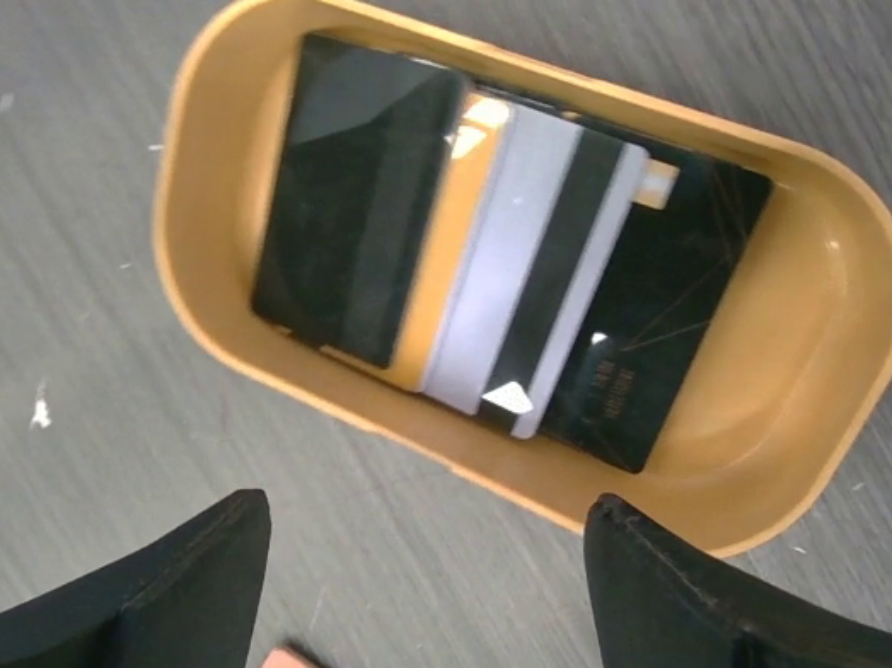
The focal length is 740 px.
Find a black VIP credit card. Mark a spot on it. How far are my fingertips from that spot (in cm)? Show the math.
Where the fingertips would meet: pixel (421, 507), depth ≈ 14.9 cm
Black VIP credit card: pixel (377, 103), depth ≈ 20.3 cm
Forward = object depth − fingertip depth = 20.3 − 14.9 = 5.4 cm
Right of the fingertips ≈ -1.3 cm
Down from the fingertips ≈ -10.5 cm
Total distance = √(forward² + right² + down²) = √(5.4² + (-1.3)² + (-10.5)²) = 11.9 cm
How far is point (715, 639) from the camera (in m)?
0.080
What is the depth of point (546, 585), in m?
0.245
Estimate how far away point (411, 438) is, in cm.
20.3
